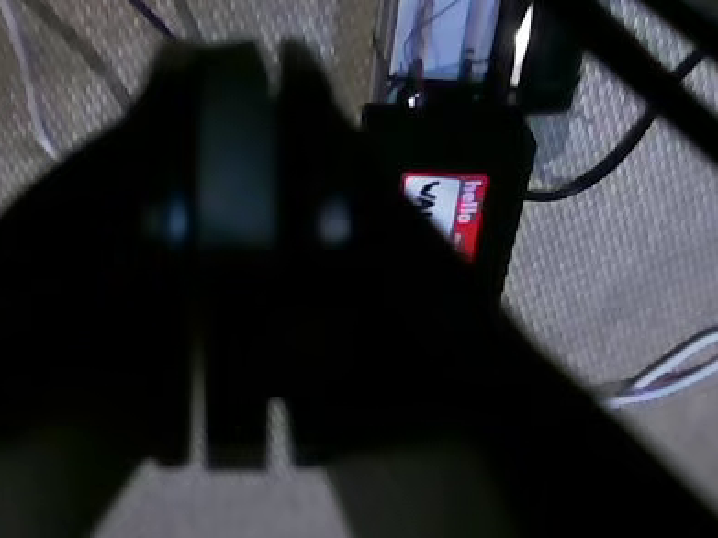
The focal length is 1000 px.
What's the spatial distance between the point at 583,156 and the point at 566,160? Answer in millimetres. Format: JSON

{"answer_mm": 12}

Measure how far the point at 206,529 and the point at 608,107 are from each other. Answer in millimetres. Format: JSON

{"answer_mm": 464}

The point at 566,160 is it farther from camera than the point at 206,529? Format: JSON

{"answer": false}

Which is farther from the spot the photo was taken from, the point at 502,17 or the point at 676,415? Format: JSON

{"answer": "point at 676,415"}

